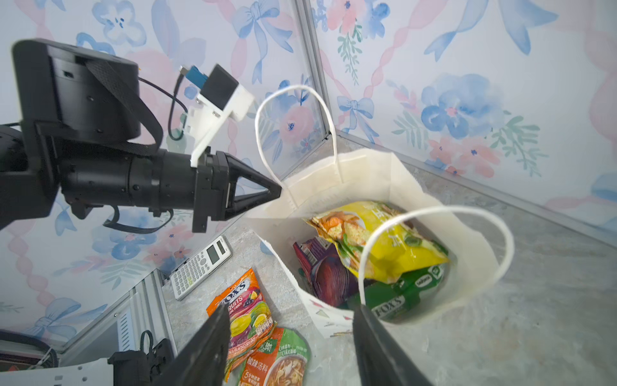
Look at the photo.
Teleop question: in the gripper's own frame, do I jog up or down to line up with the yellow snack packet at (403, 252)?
Down.
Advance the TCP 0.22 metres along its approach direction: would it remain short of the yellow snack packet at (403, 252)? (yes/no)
No.
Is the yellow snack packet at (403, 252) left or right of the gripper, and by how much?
Right: 12.4 centimetres.
